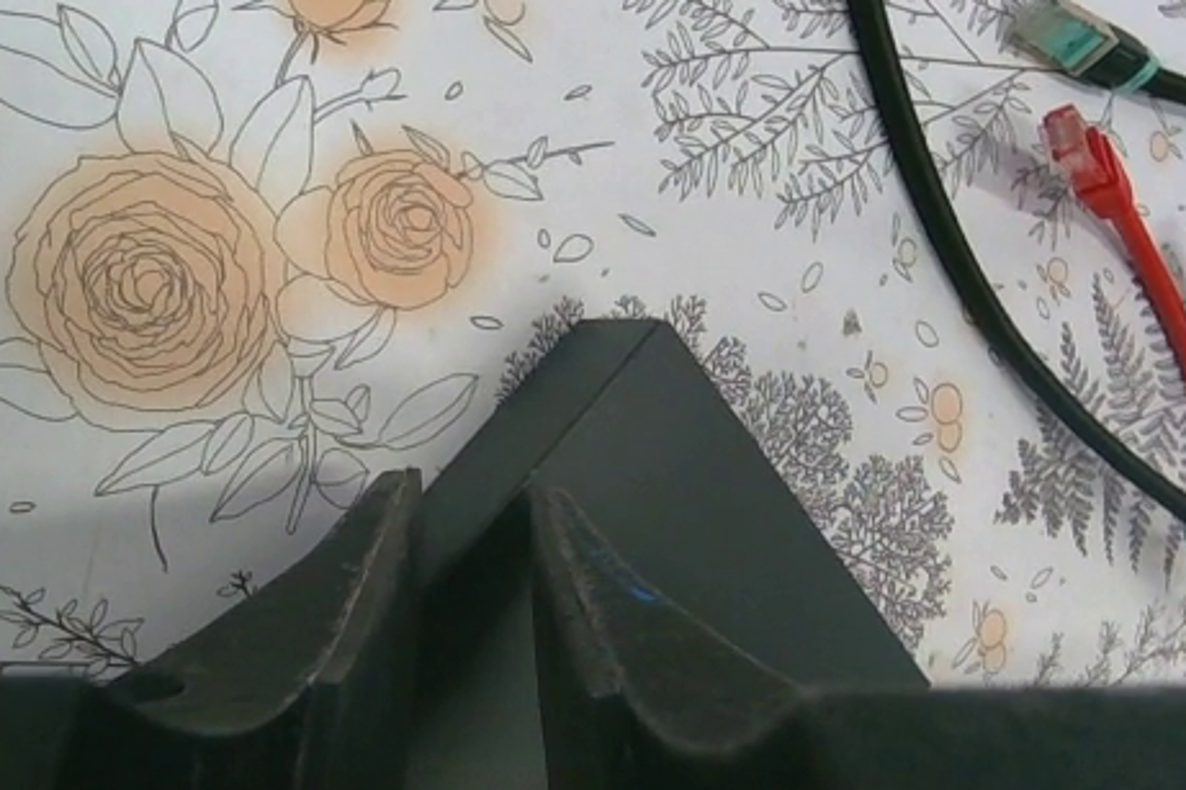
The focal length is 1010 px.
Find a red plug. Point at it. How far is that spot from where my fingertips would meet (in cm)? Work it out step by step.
Where the fingertips would meet: pixel (475, 509), depth ≈ 14.9 cm
Red plug: pixel (1079, 145), depth ≈ 23.1 cm
Forward = object depth − fingertip depth = 23.1 − 14.9 = 8.2 cm
Right of the fingertips ≈ 13.9 cm
Down from the fingertips ≈ -7.4 cm
Straight-line distance = √(forward² + right² + down²) = √(8.2² + 13.9² + (-7.4)²) = 17.8 cm
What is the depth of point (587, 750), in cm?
8.6
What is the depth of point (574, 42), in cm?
18.0
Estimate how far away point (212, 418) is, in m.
0.153
